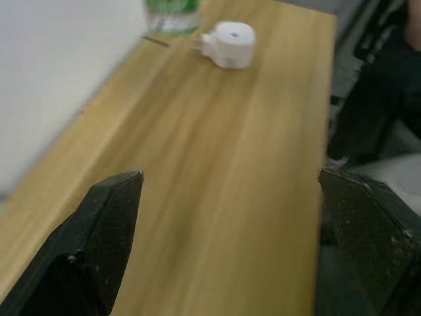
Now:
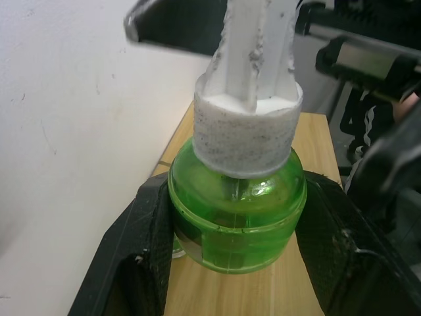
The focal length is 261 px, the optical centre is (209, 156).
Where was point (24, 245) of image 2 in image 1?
out of view
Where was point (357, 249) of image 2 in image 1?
on the gripper
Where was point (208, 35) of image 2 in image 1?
out of view
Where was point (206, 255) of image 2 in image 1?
moved
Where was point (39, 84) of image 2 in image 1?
out of view
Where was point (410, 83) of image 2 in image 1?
out of view
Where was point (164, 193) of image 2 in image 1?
on the gripper
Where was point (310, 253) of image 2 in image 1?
on the gripper
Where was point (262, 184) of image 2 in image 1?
out of view
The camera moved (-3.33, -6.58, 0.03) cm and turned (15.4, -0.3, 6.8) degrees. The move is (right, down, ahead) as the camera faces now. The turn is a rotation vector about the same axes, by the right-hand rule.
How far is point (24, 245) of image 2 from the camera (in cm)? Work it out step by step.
In image 1: out of view, so can't triangulate
Estimated depth: about 19.5 cm
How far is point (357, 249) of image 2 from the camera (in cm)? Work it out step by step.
In image 1: it moves with the camera, so can't triangulate
Estimated depth: about 5.6 cm
